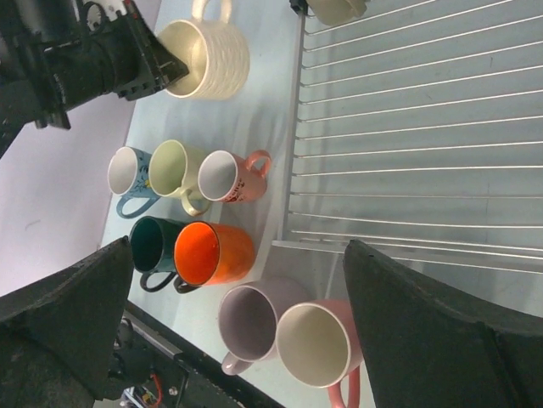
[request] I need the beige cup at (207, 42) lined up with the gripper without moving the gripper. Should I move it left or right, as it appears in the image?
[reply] right
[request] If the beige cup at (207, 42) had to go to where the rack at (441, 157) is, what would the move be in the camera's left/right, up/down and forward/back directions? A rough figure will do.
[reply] right by 263 mm; down by 131 mm; back by 8 mm
